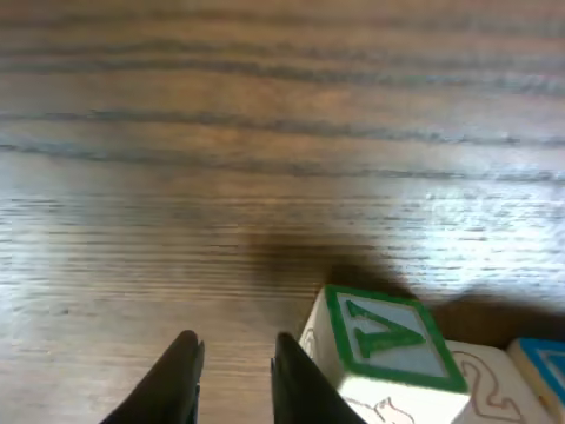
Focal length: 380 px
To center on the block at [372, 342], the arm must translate right.
